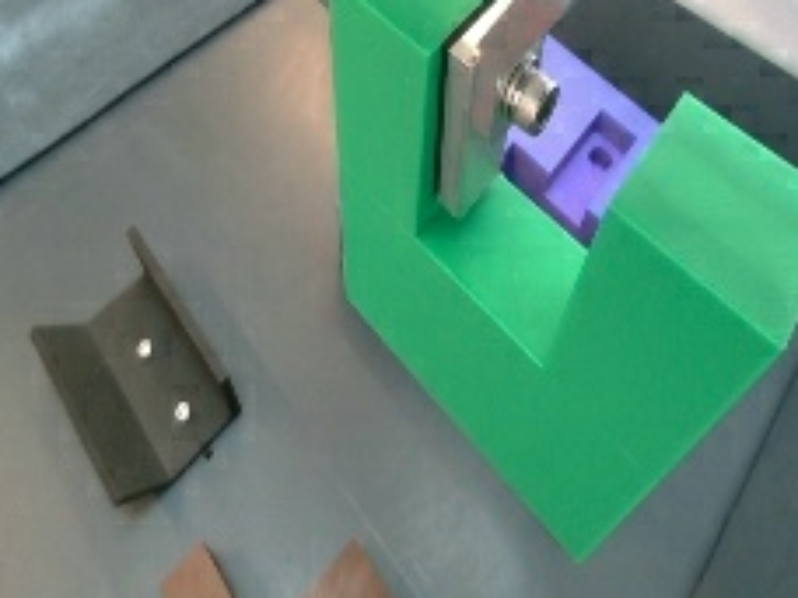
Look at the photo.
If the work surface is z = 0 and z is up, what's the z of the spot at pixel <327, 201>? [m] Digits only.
0.000

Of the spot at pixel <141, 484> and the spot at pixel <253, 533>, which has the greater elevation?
spot at pixel <141, 484>

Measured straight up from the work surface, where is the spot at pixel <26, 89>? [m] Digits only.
0.031

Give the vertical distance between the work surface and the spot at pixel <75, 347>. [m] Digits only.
0.019

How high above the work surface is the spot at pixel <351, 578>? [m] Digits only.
0.030

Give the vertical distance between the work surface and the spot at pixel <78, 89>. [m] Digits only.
0.018

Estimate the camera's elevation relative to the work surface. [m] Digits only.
0.376

